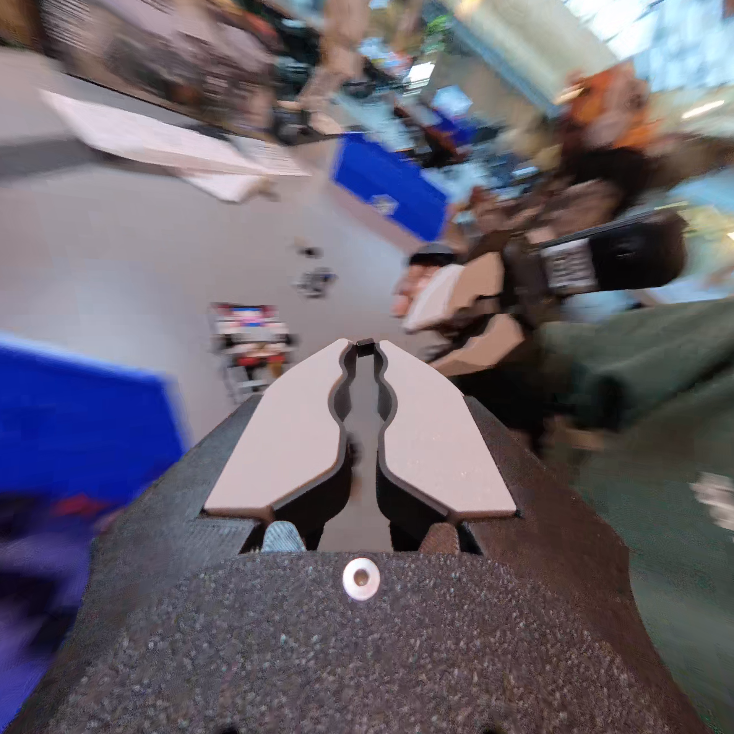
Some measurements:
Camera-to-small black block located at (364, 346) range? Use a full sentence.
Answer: The distance between the lens and the small black block located at (364, 346) is 0.5 feet.
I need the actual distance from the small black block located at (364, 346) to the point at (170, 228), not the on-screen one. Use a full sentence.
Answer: A string stretched from the small black block located at (364, 346) to the point at (170, 228) would measure 1.0 feet.
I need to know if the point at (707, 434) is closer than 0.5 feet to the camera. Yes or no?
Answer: no
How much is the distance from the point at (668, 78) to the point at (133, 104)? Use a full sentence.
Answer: The actual distance between the point at (668, 78) and the point at (133, 104) is close to 21.5 feet.
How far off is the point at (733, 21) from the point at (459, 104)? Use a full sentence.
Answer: The point at (733, 21) lies at a distance from the point at (459, 104) of about 10.0 feet.
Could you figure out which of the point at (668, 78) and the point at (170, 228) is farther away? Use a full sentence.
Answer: Of the point at (668, 78) and the point at (170, 228), the one with the larger depth is the point at (668, 78).
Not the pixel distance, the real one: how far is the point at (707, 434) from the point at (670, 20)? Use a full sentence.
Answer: The point at (670, 20) lies at a distance from the point at (707, 434) of about 21.6 feet.
